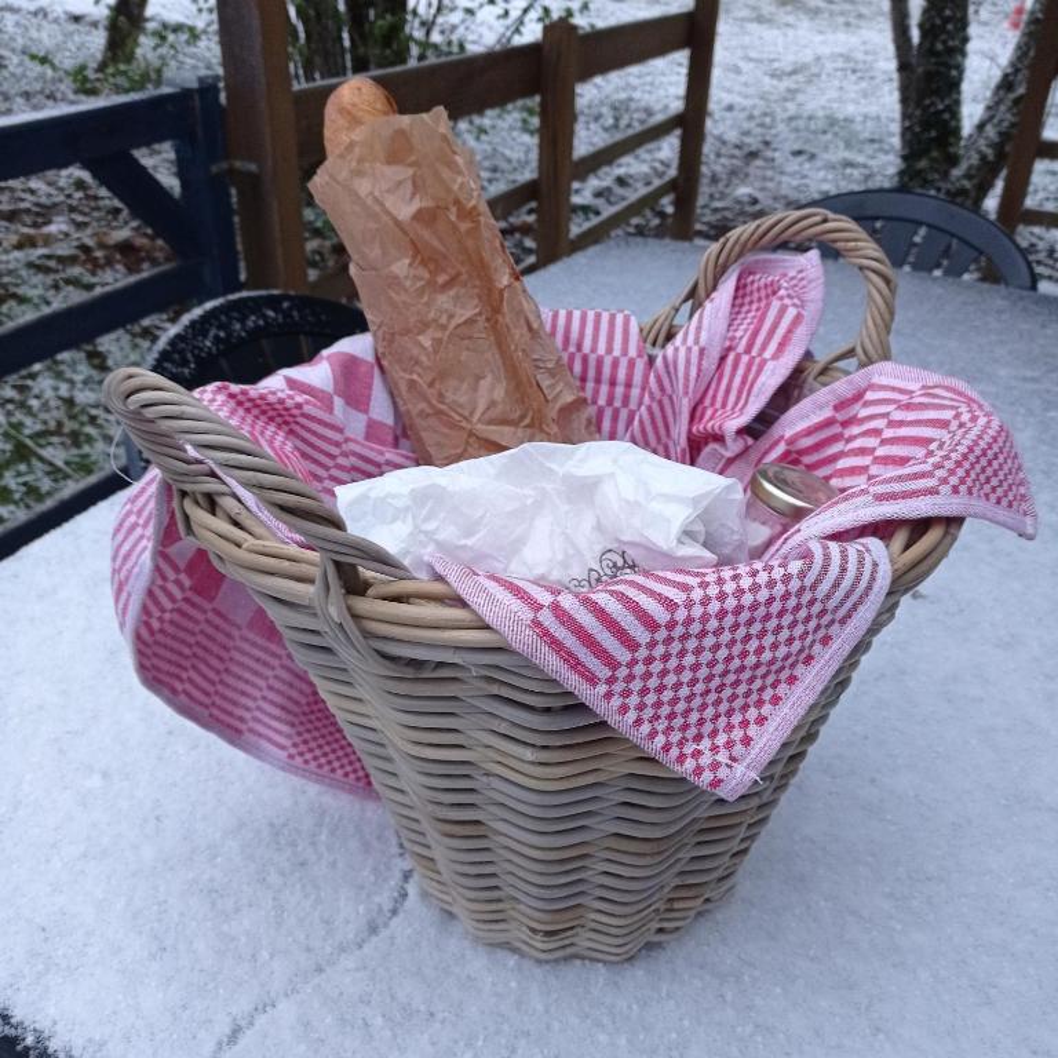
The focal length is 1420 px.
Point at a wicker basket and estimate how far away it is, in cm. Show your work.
Pixel: (484, 706)
Opposite edges: (105, 389), (739, 864)
Apparent size = √((739 - 105)² + (864 - 389)²) = 792 px
True size ≈ 43.5 cm
Distance = focal length · true size / apparent size = 1420 · 43.5 / 792 = 78.0 cm
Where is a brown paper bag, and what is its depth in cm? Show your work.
Pixel: (445, 295)
Opposite edges: (365, 124), (517, 444)
Apparent size = √((517 - 365)² + (444 - 124)²) = 354 px
True size ≈ 26.7 cm
Distance = focal length · true size / apparent size = 1420 · 26.7 / 354 = 107.1 cm
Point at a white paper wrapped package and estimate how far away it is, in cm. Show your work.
Pixel: (554, 513)
Opposite edges: (339, 510), (741, 515)
Apparent size = √((741 - 339)² + (515 - 510)²) = 402 px
True size ≈ 24.7 cm
Distance = focal length · true size / apparent size = 1420 · 24.7 / 402 = 87.2 cm
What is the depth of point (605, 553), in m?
0.872
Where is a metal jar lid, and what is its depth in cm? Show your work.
Pixel: (790, 489)
Opposite edges: (751, 481), (832, 498)
Apparent size = √((832 - 751)² + (498 - 481)²) = 83 px
True size ≈ 5.3 cm
Distance = focal length · true size / apparent size = 1420 · 5.3 / 83 = 90.7 cm
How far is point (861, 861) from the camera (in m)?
0.980
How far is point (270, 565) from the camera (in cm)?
72.6
